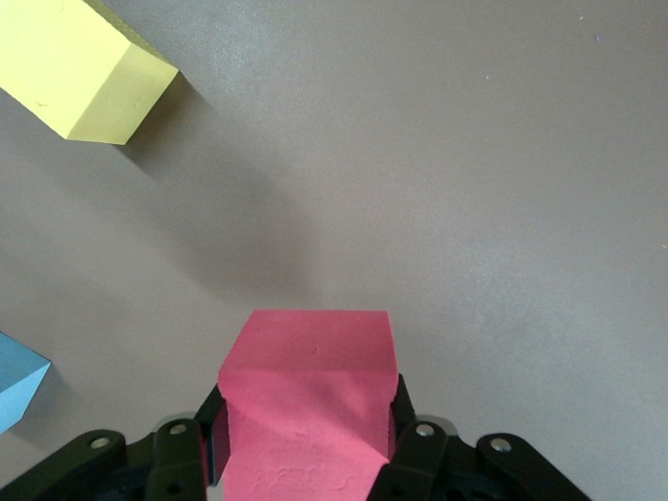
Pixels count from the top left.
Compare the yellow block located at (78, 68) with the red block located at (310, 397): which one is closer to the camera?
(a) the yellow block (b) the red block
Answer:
(b)
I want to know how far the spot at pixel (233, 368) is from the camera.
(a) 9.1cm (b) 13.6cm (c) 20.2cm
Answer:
(b)
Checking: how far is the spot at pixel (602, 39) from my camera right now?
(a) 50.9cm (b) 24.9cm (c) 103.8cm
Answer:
(b)
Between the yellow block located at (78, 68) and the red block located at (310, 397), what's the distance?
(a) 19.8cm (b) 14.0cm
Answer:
(a)
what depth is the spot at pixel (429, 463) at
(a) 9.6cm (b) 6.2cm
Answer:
(a)
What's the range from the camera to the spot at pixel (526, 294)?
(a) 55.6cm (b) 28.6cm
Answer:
(b)
